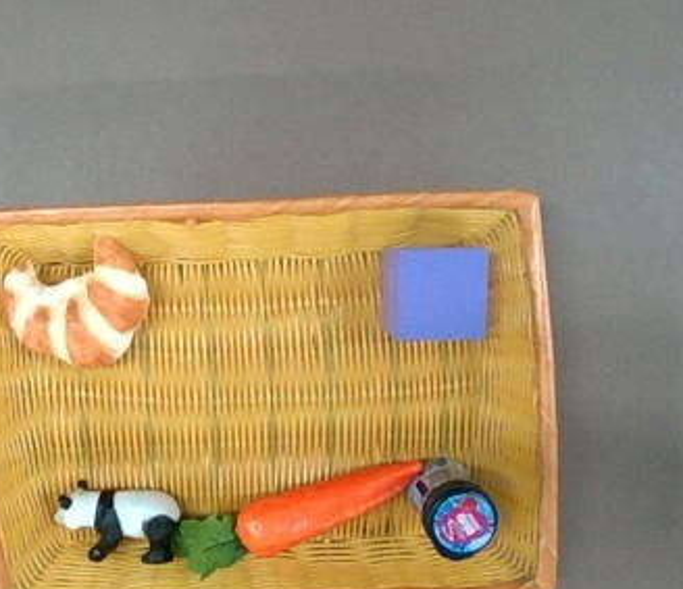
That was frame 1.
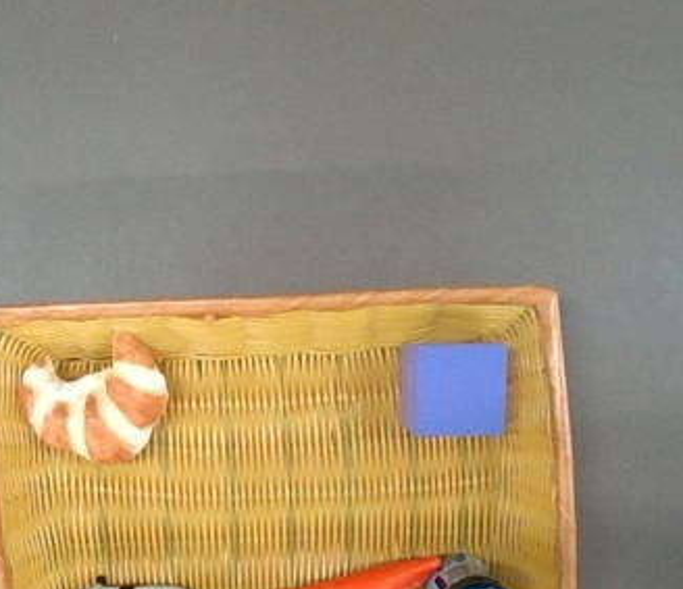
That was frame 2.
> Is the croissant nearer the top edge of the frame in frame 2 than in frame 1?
No
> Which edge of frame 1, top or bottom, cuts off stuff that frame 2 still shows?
Top
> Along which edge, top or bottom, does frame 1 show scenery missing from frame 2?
Bottom
